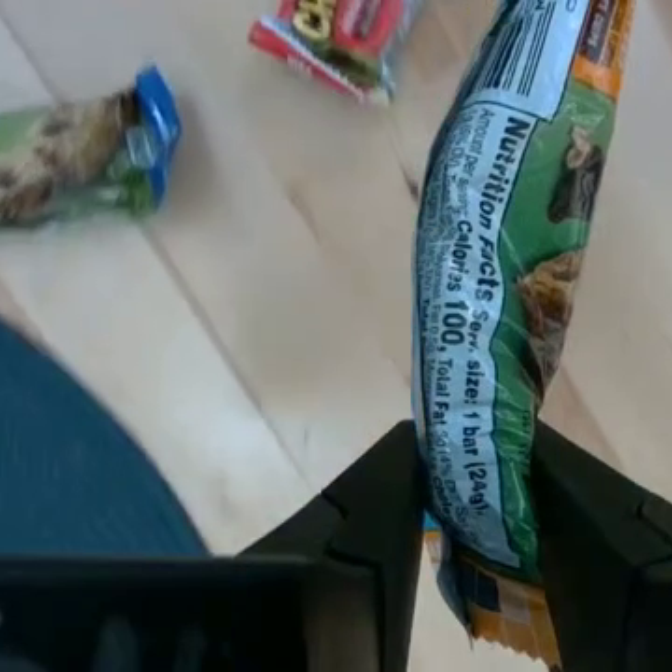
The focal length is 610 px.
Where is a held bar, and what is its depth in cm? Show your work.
Location: (508, 297)
Opposite edges: (414, 311), (568, 329)
Size in pixels = sqrt((568 - 414)**2 + (329 - 311)**2) = 155 px
Actual size ~ 2.1 cm
Distance = focal length * actual size / size in pixels = 610 * 2.1 / 155 = 8.3 cm
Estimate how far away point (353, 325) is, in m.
0.190
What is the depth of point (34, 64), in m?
0.177
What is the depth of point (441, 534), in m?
0.086
